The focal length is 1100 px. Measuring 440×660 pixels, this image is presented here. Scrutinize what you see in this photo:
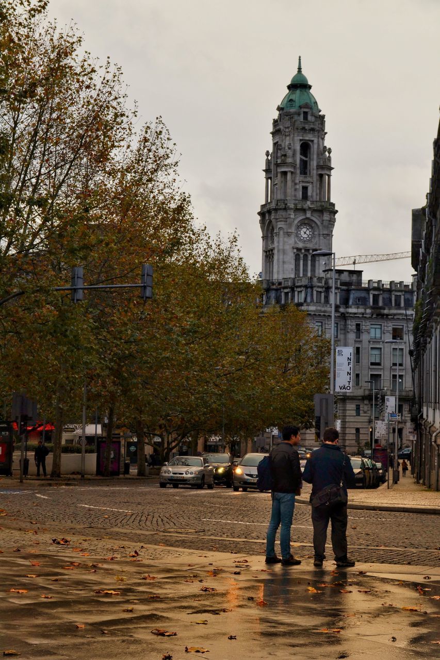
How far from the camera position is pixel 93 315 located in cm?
3912

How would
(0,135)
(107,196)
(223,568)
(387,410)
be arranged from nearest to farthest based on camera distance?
(223,568), (0,135), (107,196), (387,410)

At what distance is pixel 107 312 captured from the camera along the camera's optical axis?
41.3 metres

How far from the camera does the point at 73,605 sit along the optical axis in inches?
376

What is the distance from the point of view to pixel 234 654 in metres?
7.68

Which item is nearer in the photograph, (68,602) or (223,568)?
(68,602)

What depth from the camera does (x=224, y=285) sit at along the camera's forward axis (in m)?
72.0

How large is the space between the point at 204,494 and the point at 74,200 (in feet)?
36.7

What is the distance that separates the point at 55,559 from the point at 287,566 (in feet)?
9.52

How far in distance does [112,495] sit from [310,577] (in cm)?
1977

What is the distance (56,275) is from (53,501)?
9.77m

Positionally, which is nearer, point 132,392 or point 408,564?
point 408,564

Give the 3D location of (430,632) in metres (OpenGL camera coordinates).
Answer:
(1.72, -2.47, -8.94)

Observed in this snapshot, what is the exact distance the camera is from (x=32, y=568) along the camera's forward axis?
483 inches

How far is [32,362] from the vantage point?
35.4 m

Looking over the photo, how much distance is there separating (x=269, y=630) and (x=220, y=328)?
5085 centimetres

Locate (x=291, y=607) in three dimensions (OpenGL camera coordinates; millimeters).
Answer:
(658, -2545, -10055)

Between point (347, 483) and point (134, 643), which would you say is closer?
point (134, 643)

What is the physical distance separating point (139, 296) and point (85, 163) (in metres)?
5.88

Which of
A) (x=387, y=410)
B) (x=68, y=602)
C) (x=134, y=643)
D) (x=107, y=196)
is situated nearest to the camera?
(x=134, y=643)

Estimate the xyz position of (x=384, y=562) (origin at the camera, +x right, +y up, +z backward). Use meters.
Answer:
(2.21, -3.13, -14.73)

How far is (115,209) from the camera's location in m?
42.2

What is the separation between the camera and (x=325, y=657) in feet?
25.2
